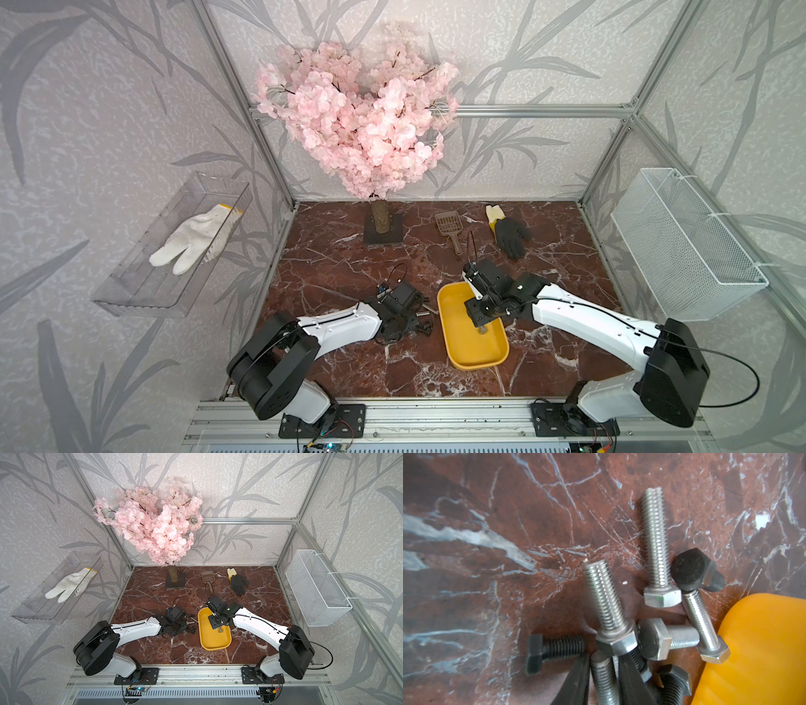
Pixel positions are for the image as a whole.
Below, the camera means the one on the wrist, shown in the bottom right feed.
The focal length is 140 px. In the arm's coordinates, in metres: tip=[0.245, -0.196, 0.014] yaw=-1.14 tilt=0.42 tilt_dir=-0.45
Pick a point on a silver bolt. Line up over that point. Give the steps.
Silver bolt: pixel (605, 689)
Where the gripper would land: (604, 658)
Offset right in the image ≈ -0.001 m
Offset up in the image ≈ -0.013 m
Image right, in the arm's axes = (cos(yaw), sin(yaw)) = (cos(-1.14), sin(-1.14)) = (0.418, -0.909)
Image up, in the arm's axes = (-sin(yaw), cos(yaw)) = (0.909, 0.418)
Move = offset right × image right + offset up × image up = -0.001 × (0.418, -0.909) + (-0.013) × (0.909, 0.418) = (-0.012, -0.005) m
Goal = tip + move = (0.245, -0.196) + (-0.012, -0.005) = (0.233, -0.201) m
Distance to move = √((-0.012)² + (-0.005)²) = 0.013 m
Lined up already (within 0.02 m)? 0.013 < 0.02, so yes
